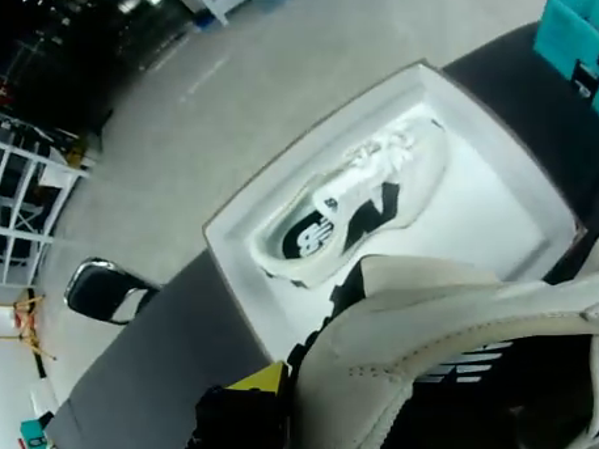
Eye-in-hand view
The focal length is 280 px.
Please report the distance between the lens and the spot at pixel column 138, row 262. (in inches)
67.9 in

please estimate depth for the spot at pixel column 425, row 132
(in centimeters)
30.5 cm

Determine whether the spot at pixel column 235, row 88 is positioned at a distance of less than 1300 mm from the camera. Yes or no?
No

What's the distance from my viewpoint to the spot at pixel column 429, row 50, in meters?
1.252 m

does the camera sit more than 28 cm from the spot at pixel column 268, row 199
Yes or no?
Yes

